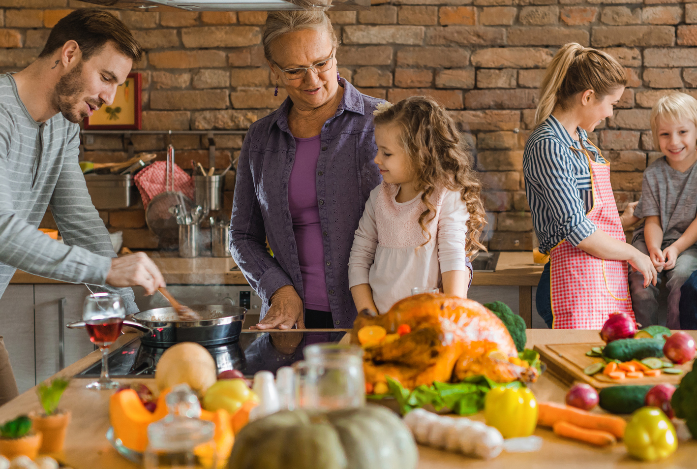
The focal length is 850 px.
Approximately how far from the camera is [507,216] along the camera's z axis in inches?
138

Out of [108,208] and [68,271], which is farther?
[108,208]

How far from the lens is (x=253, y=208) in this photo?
2.44 metres

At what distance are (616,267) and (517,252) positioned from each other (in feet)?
3.16

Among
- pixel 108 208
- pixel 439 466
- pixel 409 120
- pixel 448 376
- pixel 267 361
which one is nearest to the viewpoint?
pixel 439 466

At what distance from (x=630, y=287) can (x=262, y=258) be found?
1332 mm

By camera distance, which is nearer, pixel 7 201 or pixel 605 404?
pixel 605 404

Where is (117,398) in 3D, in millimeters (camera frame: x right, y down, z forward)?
(-320, 227, 1201)

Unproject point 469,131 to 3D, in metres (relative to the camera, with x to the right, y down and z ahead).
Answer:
(0.50, -0.43, 3.48)

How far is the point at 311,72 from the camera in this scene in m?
2.19

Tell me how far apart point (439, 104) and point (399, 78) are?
21 cm

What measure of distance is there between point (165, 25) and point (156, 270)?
2.07 meters

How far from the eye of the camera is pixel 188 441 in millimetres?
1011

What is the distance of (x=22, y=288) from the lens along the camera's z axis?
314cm

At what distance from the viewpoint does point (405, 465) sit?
977 millimetres

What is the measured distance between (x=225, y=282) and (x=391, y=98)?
106 centimetres

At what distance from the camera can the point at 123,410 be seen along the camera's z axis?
119 centimetres

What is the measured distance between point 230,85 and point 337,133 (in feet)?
4.61

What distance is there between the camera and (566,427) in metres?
1.29

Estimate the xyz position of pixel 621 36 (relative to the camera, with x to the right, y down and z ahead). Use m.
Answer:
(1.11, -0.80, 3.37)

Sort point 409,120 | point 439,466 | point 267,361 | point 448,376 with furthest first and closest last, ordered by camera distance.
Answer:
point 409,120 → point 267,361 → point 448,376 → point 439,466

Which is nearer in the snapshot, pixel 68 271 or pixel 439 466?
pixel 439 466

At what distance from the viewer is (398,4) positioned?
3.47 meters
